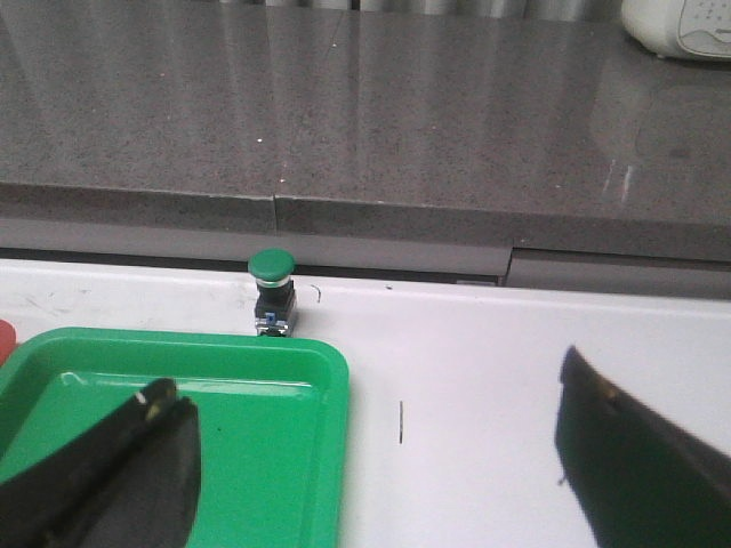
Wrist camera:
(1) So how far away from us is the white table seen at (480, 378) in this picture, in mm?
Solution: 472
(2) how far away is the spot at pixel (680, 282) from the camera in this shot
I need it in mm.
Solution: 552
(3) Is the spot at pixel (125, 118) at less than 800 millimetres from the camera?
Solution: yes
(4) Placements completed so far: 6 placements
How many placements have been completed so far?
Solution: So far, 6 placements have been completed.
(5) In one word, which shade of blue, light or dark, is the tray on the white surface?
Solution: Green
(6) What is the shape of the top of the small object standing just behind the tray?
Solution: The top of the object is round.
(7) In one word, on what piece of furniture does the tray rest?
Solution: Table
